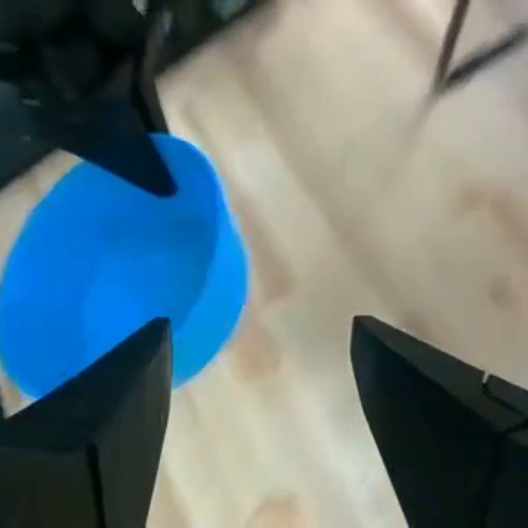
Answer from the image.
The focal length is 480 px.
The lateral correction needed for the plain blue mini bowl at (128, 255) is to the left.
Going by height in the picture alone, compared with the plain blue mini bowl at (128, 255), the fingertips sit lower.
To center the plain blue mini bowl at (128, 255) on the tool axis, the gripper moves 0.062m left and 0.027m down.
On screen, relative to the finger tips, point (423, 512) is lower.
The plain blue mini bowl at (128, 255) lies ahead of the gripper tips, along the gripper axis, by 0.135m.
